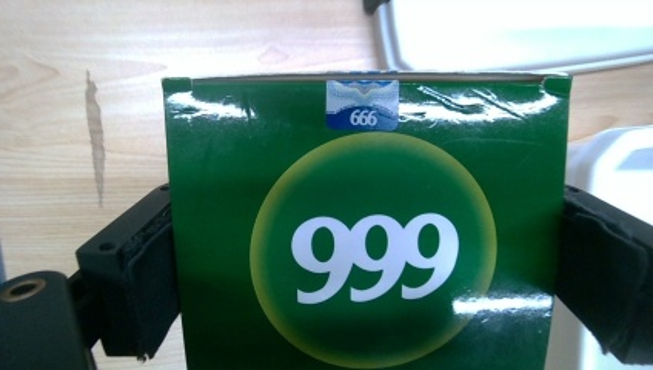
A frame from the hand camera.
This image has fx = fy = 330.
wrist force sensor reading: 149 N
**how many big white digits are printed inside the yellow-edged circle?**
there are three big white digits.

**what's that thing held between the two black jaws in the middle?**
a shiny green box

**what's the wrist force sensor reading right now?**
149 N

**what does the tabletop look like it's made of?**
light wood or wood laminate

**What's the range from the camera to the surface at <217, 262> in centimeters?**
Looks like 7.2 cm.

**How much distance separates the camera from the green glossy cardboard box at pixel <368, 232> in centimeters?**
About 7.2 cm.

